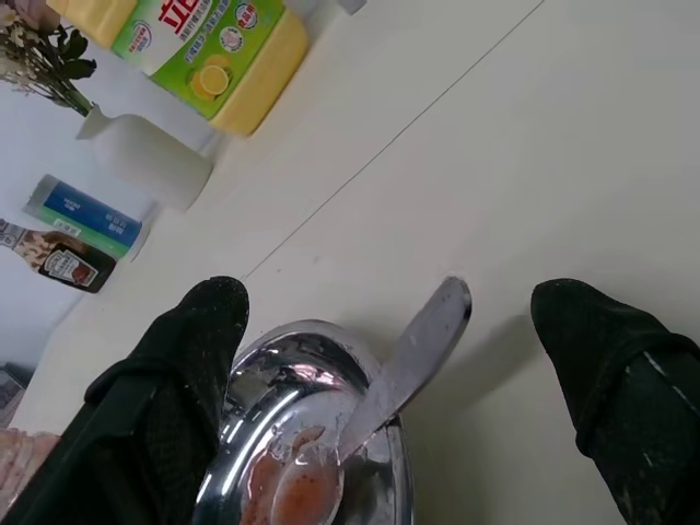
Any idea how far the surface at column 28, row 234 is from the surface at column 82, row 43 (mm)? 364 millimeters
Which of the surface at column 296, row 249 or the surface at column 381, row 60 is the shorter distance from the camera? the surface at column 296, row 249
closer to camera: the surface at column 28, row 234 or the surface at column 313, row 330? the surface at column 313, row 330
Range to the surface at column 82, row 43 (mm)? 422 millimeters
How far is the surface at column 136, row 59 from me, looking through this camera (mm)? 387 millimeters
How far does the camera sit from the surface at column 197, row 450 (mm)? 72 millimeters
